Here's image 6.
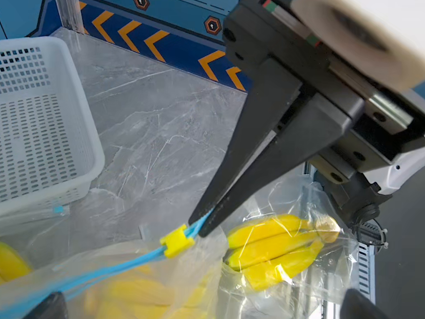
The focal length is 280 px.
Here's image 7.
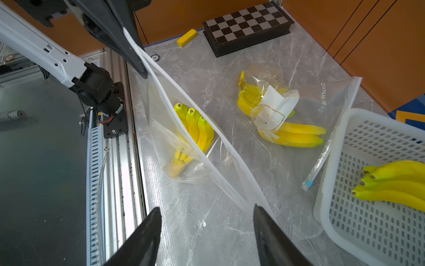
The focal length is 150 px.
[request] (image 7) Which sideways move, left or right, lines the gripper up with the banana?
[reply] right
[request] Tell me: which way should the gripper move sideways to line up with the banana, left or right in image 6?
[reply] left
